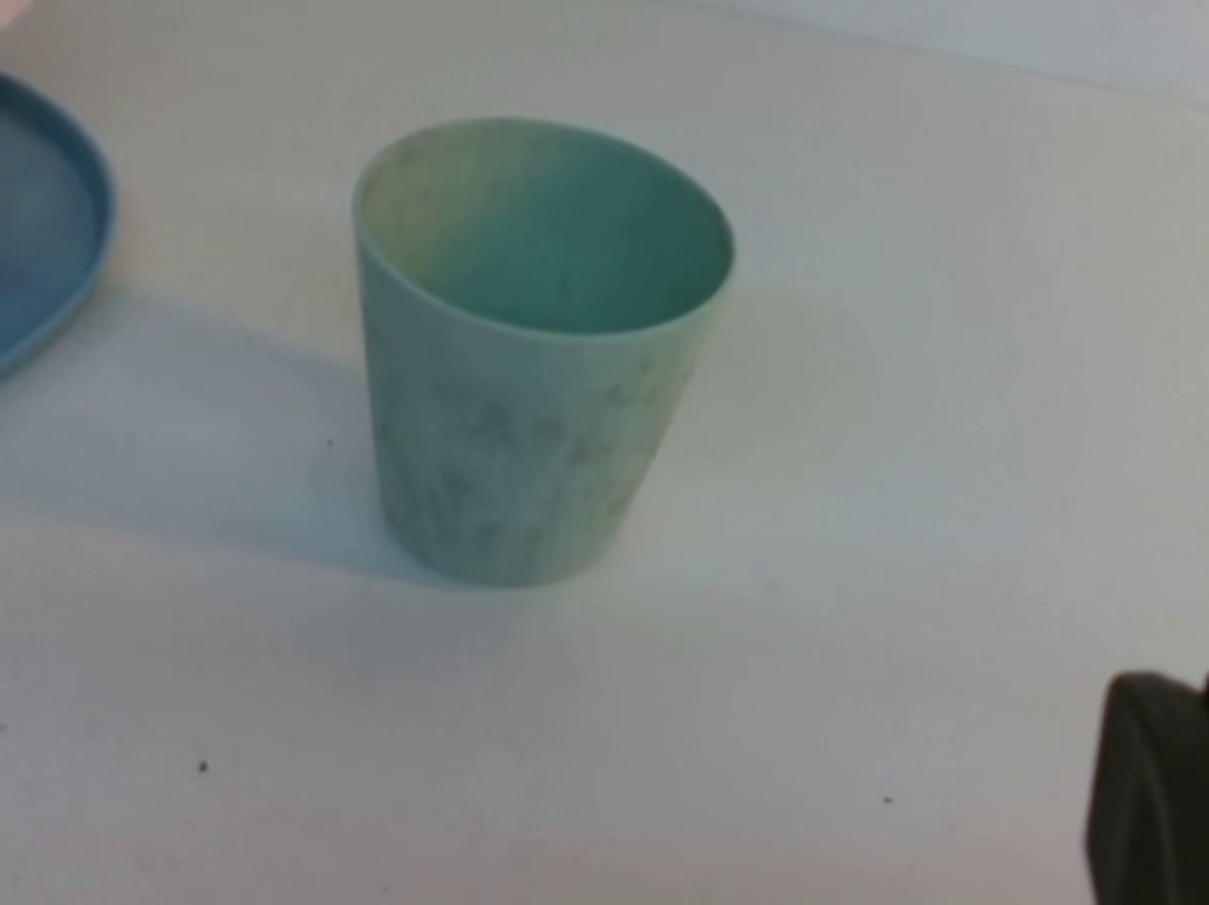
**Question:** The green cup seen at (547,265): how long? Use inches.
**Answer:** close to 4.1 inches

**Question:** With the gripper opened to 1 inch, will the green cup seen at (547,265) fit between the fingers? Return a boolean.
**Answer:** False

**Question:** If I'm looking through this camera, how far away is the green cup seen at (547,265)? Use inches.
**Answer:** Estimated at 12.1 inches.

